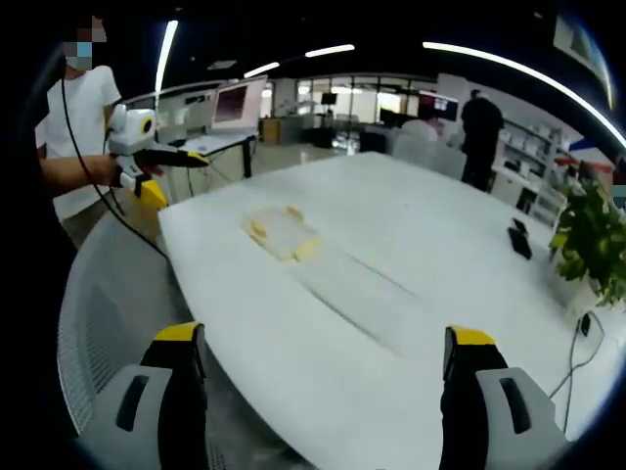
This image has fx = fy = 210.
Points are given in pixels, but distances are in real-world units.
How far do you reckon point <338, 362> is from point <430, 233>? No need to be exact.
0.38 metres
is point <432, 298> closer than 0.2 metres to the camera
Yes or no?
No
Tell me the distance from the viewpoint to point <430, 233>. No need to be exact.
0.45 metres
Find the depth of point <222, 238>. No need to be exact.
0.41 metres
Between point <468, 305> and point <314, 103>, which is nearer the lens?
Point <468, 305>
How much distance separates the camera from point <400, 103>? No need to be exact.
3.92 metres
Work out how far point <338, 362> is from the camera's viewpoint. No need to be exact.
0.21 metres
